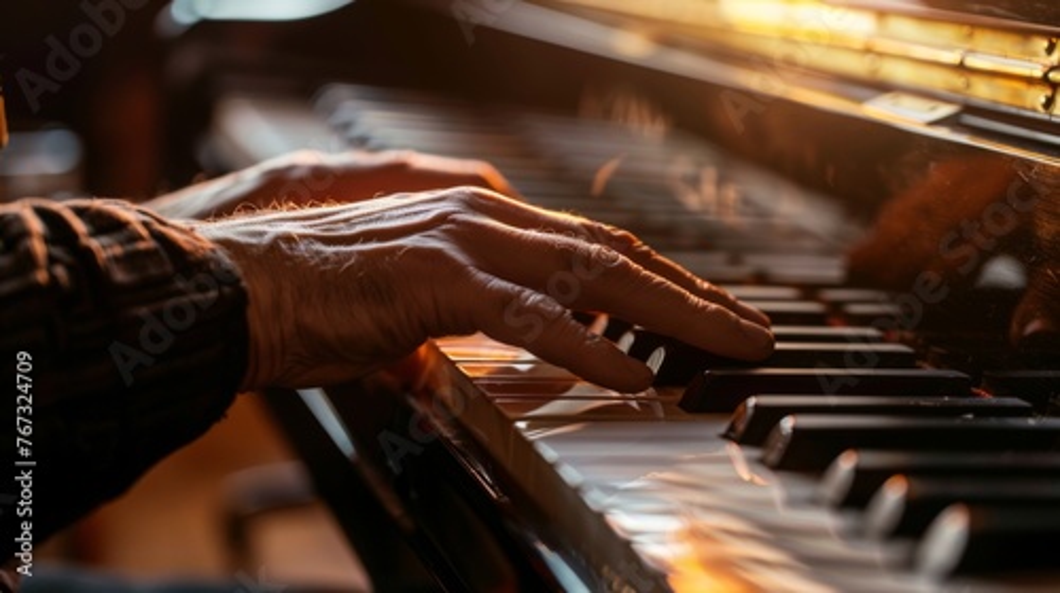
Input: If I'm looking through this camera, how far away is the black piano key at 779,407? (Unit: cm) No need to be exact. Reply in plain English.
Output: In this image, the depth of the black piano key at 779,407 is roughly 52 cm.
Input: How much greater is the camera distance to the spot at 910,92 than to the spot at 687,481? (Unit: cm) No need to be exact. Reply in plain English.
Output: How much farther the spot at 910,92 is than the spot at 687,481 from the camera: 17 cm.
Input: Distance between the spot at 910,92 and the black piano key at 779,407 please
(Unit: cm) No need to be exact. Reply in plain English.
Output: A straight line from the spot at 910,92 to the black piano key at 779,407 would be 19 cm long.
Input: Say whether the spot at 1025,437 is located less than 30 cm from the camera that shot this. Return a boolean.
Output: false
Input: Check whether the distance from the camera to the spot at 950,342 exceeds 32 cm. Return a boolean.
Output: true
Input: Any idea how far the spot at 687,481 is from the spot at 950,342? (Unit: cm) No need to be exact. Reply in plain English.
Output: The segment joining the spot at 687,481 and the spot at 950,342 has a length of 15 cm.
